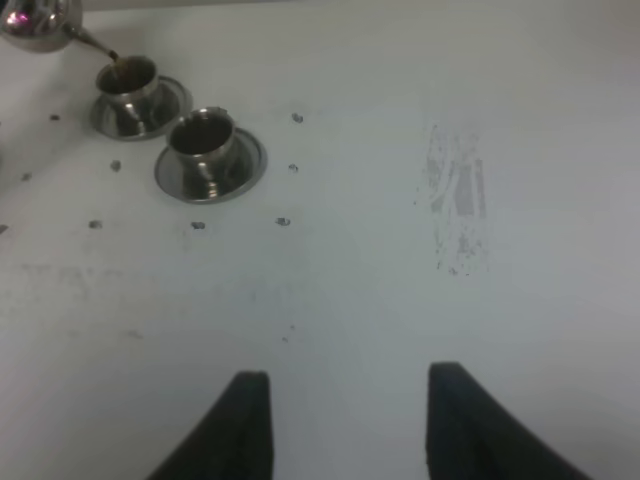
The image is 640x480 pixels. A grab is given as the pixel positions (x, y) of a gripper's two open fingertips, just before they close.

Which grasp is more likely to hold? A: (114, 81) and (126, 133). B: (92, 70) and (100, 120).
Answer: A

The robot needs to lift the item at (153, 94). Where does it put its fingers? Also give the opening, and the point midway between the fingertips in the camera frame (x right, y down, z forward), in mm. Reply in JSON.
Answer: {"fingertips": [[96, 114], [179, 87]], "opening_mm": 82, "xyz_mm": [-174, -138, 587]}

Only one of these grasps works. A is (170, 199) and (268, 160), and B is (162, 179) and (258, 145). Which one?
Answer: B

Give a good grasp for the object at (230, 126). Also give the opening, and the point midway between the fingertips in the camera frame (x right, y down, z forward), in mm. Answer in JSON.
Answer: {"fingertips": [[157, 170], [259, 154]], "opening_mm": 89, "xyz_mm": [-95, -71, 523]}

